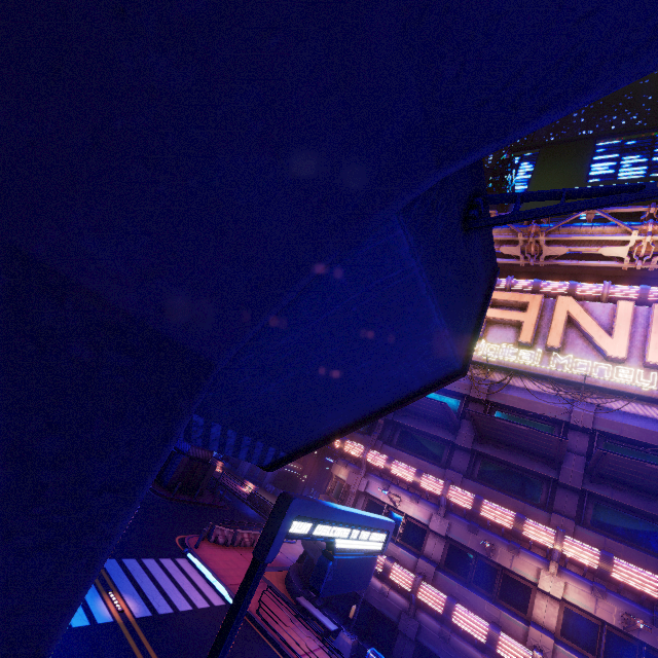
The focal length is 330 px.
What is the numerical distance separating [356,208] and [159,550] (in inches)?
872

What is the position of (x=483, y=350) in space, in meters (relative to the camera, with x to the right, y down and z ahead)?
(9.44, 1.29, 20.08)

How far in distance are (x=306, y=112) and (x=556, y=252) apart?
73.3 ft

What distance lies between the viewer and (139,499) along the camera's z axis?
2133 millimetres

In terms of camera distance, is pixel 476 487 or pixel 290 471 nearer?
pixel 476 487

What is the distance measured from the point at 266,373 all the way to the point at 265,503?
116ft

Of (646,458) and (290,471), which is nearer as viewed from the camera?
(646,458)

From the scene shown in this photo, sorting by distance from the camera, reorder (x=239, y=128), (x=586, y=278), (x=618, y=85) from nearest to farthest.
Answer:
(x=239, y=128) < (x=618, y=85) < (x=586, y=278)

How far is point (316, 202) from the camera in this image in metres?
2.16

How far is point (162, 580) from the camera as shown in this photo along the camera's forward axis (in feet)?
50.4

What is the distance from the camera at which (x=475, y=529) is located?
54.4 ft

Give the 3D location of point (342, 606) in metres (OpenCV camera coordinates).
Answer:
(0.77, 15.41, 18.30)

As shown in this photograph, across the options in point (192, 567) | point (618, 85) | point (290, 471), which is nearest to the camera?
point (618, 85)

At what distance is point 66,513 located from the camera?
5.98ft

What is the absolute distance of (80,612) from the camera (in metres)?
11.4

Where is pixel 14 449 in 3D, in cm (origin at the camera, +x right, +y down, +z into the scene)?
(-153, 59, 161)

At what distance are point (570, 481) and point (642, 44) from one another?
1928cm

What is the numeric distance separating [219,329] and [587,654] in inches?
811

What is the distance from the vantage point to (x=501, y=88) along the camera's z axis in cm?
197

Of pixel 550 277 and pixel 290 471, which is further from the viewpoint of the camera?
pixel 290 471

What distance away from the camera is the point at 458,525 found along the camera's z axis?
1709cm

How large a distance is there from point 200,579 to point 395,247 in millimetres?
20446

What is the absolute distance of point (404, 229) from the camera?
3781 millimetres
